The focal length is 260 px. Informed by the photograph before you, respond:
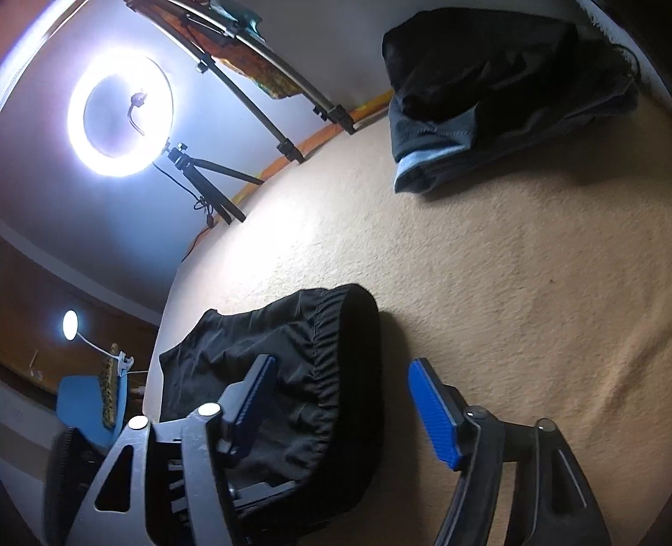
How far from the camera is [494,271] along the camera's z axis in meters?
0.141

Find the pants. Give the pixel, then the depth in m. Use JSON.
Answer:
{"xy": [294, 370], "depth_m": 0.195}

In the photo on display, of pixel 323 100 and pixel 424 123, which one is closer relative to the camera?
pixel 424 123

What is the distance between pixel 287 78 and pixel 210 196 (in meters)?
0.265

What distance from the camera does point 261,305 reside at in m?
0.289

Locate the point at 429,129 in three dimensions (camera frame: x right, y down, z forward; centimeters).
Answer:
(7.0, -12.5, 16.2)

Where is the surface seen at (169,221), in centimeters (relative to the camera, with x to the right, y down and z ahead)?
(-55.4, -23.0, 69.4)

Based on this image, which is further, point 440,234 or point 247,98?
point 247,98

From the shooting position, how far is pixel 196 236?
0.740 m

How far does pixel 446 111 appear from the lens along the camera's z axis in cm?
13.2

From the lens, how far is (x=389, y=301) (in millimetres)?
183

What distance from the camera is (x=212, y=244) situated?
0.542 m

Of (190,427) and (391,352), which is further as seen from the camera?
(391,352)

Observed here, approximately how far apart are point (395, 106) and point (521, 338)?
221mm

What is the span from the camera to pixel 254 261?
34.7 cm

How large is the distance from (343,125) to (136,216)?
776 mm

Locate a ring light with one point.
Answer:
(120, 114)

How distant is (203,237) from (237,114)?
1.256 ft

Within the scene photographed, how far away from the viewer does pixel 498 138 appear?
0.415 feet
